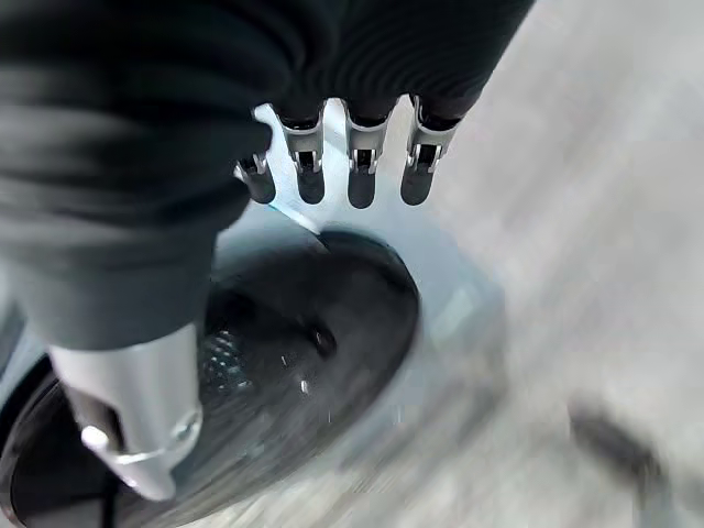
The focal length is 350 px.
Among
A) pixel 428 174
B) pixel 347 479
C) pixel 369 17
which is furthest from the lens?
pixel 347 479

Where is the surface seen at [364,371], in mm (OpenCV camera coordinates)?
(44, 134, 503)

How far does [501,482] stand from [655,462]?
0.211 m

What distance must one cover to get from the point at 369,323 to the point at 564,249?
0.379 m

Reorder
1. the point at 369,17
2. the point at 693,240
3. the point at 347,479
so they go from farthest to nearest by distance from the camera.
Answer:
1. the point at 347,479
2. the point at 693,240
3. the point at 369,17

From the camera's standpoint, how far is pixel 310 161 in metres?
0.158

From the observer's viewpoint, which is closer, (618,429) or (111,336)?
(111,336)

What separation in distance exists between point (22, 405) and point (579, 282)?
0.700 meters

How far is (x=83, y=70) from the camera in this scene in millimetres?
40

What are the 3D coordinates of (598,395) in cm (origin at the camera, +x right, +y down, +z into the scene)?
(39.6, 17.3, 51.5)

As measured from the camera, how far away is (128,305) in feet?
0.199

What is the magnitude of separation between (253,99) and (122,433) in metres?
0.075

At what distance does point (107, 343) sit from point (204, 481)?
1.428 feet

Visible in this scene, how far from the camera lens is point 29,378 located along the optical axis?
252 mm

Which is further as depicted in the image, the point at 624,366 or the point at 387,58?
the point at 624,366

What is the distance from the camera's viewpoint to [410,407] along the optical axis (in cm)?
67.0

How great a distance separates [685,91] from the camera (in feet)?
1.699

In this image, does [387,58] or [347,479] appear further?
[347,479]

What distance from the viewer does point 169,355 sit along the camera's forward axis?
0.073 metres

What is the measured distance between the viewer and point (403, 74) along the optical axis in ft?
0.241

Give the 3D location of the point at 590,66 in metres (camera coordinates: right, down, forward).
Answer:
(0.450, -0.375, 0.603)

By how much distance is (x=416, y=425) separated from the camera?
0.658 meters

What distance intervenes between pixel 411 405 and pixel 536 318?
0.275 m
